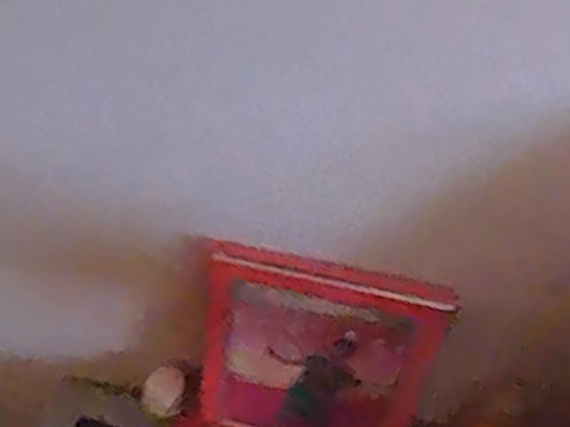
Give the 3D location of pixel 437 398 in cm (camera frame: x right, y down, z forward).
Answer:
(13.6, 16.6, 70.9)

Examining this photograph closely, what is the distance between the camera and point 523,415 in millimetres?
716

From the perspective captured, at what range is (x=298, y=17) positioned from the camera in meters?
0.63

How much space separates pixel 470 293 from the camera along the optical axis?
689mm

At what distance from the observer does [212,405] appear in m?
0.71

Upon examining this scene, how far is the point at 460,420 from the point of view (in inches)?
28.02

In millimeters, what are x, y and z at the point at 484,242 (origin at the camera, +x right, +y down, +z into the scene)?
(170, 25, 684)

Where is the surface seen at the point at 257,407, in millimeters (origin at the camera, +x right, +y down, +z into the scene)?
(-24, 172, 704)

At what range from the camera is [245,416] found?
0.71 metres

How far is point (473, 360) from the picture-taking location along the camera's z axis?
2.326 feet

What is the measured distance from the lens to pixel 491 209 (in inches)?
26.75

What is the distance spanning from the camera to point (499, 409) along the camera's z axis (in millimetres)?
714

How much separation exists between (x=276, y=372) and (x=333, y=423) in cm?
7.2
